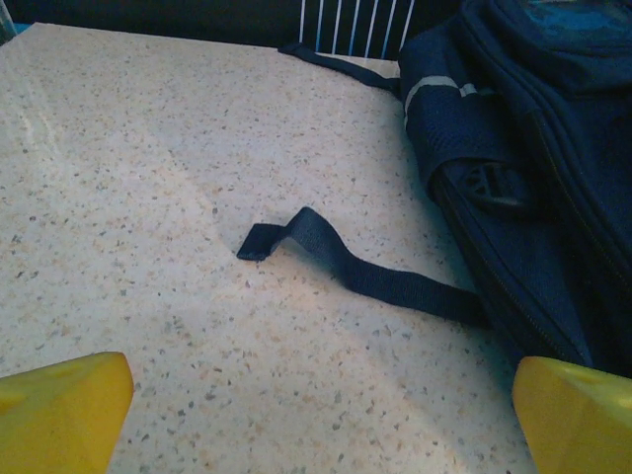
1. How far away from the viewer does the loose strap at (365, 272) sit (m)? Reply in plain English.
The loose strap at (365, 272) appears at a camera distance of 0.208 m.
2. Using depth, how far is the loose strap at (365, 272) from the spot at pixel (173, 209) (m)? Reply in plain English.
The Euclidean distance from the loose strap at (365, 272) to the spot at pixel (173, 209) measures 0.119 m.
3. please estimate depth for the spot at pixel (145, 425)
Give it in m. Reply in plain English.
The distance between the lens and the spot at pixel (145, 425) is 0.149 m.
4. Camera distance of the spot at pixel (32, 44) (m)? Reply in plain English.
The spot at pixel (32, 44) has a depth from the camera of 0.348 m.
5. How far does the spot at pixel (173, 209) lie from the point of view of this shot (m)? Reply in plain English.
The spot at pixel (173, 209) sits 0.228 m from the camera.
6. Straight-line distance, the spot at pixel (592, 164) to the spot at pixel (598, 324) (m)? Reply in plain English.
Between the spot at pixel (592, 164) and the spot at pixel (598, 324), the distance is 0.078 m.
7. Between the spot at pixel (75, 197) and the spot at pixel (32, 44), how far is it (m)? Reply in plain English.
The estimated distance from the spot at pixel (75, 197) to the spot at pixel (32, 44) is 0.227 m.
